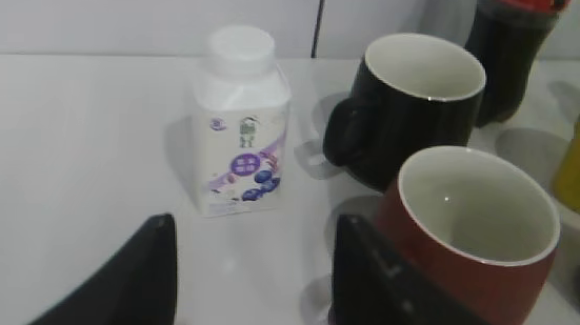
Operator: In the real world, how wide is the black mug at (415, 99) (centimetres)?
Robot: Close to 8.7 centimetres.
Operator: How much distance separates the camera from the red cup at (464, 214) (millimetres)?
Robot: Approximately 299 millimetres.
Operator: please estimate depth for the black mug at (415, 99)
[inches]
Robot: 13.0 inches from the camera.
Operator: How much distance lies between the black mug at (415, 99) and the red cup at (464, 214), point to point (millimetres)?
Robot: Just about 76 millimetres.
